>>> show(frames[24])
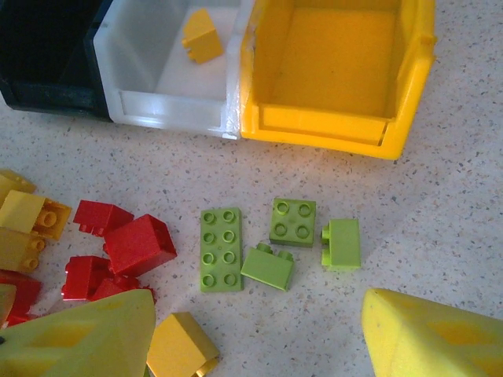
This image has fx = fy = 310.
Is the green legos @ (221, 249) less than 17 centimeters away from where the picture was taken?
no
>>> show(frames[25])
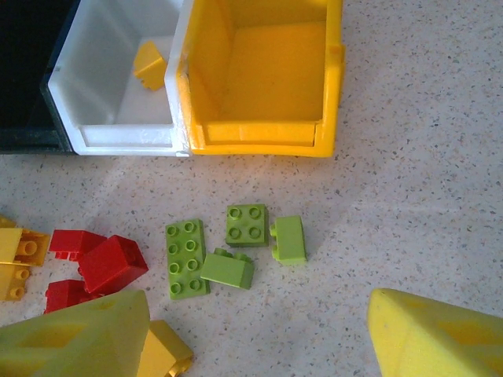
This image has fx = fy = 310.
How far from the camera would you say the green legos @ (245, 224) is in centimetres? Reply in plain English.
24.5 centimeters.
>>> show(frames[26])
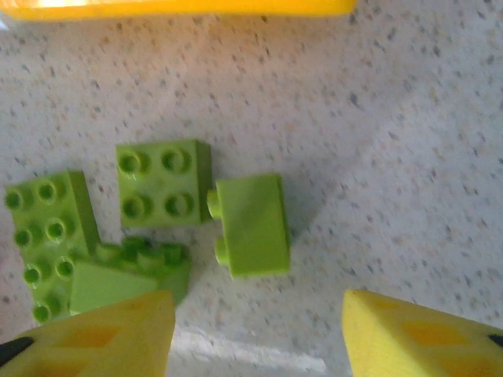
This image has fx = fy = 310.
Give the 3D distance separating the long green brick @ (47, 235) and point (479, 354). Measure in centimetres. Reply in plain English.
About 14.9 centimeters apart.
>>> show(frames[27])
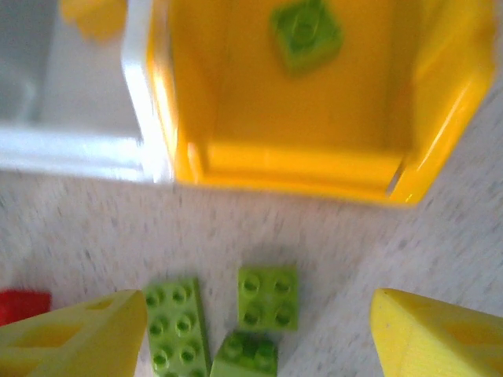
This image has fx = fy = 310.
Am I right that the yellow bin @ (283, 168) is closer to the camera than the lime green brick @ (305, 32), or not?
yes
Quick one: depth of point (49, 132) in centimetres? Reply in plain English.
Estimated at 15.2 centimeters.
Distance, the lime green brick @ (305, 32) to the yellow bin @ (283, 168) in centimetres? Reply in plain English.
They're about 8.4 centimeters apart.
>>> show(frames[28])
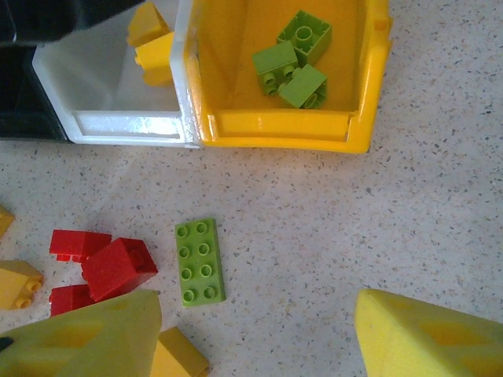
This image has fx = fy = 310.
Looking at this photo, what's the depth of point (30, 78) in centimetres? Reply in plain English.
Estimated at 23.1 centimeters.
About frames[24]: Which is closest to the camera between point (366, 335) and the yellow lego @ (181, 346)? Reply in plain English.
It's point (366, 335).
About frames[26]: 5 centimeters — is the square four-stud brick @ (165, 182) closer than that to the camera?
no
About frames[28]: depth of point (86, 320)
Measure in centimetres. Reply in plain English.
The camera is 7.0 centimeters from point (86, 320).
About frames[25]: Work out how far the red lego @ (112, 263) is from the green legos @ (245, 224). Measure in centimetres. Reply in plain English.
About 11.1 centimeters.
